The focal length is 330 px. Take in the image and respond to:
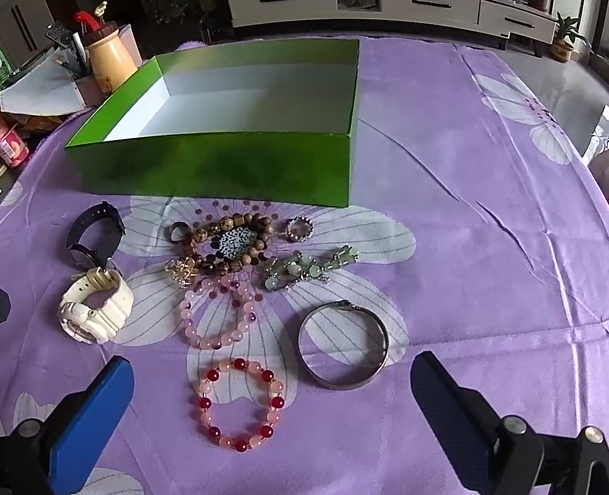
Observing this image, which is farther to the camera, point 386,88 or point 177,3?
point 177,3

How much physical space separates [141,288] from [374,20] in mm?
1938

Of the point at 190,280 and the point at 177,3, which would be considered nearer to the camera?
the point at 190,280

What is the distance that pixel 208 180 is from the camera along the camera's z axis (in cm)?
26.9

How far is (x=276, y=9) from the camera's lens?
148.8cm

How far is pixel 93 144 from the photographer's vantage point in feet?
0.810

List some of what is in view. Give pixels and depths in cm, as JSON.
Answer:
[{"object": "green box", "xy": [220, 170], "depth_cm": 25.7}]

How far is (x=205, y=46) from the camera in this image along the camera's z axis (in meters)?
0.352

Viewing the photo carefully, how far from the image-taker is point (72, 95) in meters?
0.401

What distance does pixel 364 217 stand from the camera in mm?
265

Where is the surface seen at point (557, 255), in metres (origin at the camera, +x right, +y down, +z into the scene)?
(0.225, 0.004, 0.230)

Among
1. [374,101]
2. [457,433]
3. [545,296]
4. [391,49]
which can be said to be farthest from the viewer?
[391,49]

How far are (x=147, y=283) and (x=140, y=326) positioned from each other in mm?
37

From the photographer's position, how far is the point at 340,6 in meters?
1.492

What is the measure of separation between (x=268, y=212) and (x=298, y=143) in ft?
0.239

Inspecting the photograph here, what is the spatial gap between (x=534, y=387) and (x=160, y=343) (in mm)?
269

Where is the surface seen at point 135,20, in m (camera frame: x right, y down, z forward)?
(-1.698, -2.441, 2.531)

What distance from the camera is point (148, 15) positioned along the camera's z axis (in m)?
1.477
